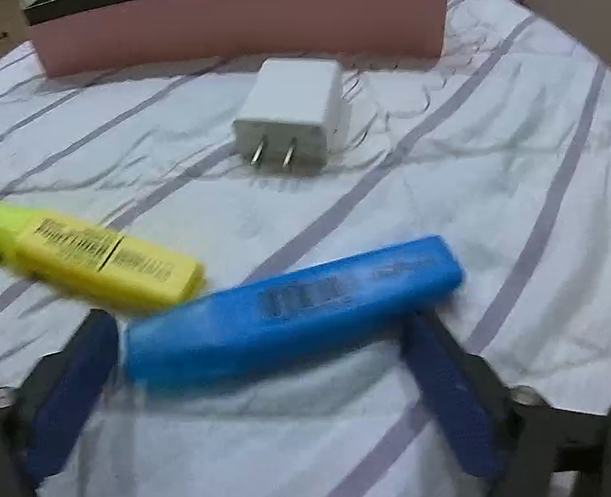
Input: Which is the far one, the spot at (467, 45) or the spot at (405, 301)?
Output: The spot at (467, 45)
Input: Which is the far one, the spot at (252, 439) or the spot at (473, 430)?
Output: The spot at (252, 439)
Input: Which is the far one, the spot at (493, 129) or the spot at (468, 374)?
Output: The spot at (493, 129)
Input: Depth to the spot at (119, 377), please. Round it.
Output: 11cm
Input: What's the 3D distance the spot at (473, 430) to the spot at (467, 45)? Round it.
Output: 23cm
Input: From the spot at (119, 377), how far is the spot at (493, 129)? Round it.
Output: 18cm
